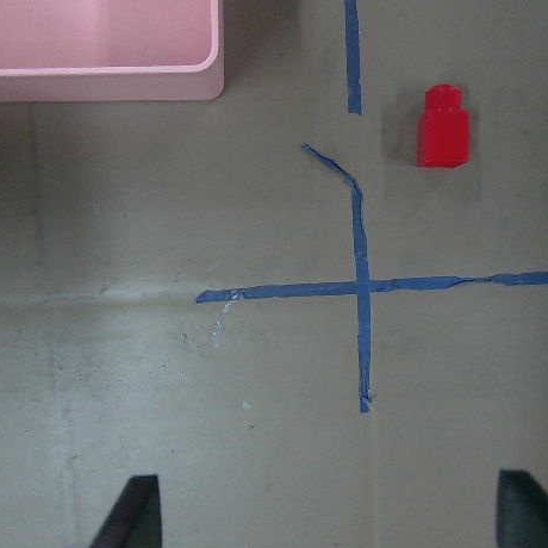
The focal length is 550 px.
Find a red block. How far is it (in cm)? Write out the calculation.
Position in the image: (444, 122)
Opposite edges: (443, 85), (443, 167)
Span in pixels = 167 − 85 = 82 px
True span ≈ 5.9 cm
Distance = focal length × true span / span in pixels = 550 × 5.9 / 82 = 39.6 cm
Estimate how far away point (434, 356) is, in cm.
44.4
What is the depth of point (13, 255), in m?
0.442
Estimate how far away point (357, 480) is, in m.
0.454
